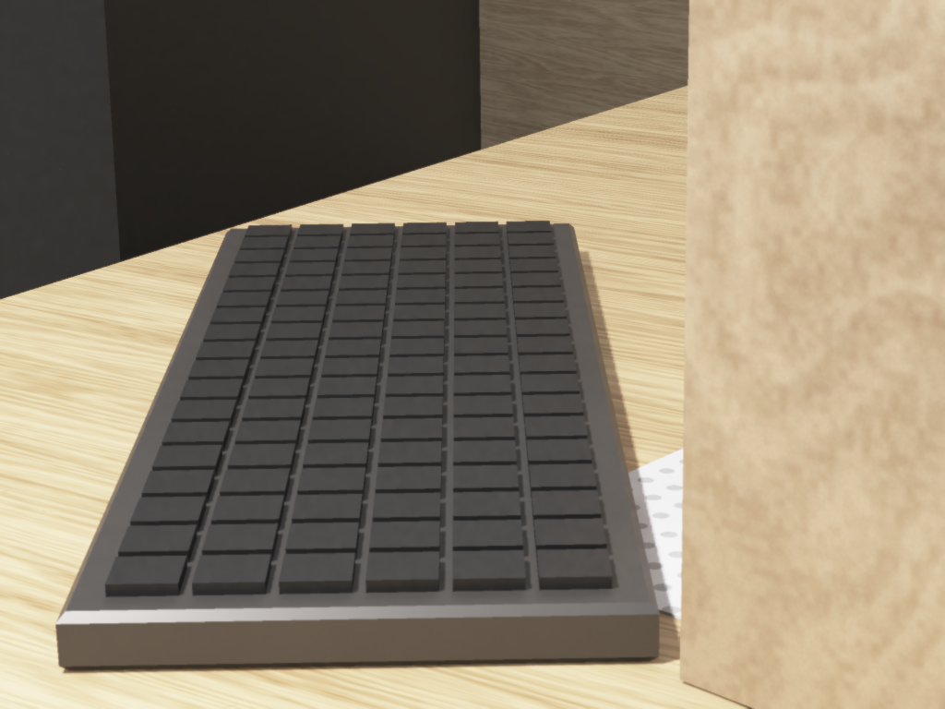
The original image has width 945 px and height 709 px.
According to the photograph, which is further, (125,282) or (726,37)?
(125,282)

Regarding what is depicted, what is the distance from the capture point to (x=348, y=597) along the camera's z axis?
0.47 meters

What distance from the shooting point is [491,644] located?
0.47 m

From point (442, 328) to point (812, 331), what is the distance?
10.20 inches

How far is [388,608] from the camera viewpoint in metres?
0.47

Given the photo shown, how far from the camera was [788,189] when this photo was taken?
0.41 m

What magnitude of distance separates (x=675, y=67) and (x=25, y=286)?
8.725ft

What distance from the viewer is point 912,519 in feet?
1.33

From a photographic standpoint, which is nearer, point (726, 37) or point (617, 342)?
point (726, 37)

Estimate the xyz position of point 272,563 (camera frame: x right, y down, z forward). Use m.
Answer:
(-0.045, 0.047, 0.491)

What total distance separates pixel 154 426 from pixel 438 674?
151 mm

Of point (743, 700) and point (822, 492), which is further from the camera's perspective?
point (743, 700)

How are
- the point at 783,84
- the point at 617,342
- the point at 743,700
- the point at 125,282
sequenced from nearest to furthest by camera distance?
the point at 783,84 < the point at 743,700 < the point at 617,342 < the point at 125,282

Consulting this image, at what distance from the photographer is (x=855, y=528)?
1.369 ft

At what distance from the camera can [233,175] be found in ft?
14.00

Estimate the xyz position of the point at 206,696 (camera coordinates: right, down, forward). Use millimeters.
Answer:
(-56, 72, 457)

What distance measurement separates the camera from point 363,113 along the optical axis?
444.0cm

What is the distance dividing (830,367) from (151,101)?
378.7cm

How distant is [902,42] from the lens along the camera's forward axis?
0.39 m

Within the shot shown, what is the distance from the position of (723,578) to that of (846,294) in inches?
2.81

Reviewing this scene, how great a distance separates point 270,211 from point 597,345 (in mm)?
3724

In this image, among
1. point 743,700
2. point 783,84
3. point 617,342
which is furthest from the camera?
point 617,342

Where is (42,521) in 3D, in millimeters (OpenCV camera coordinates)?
(-111, 43, 558)
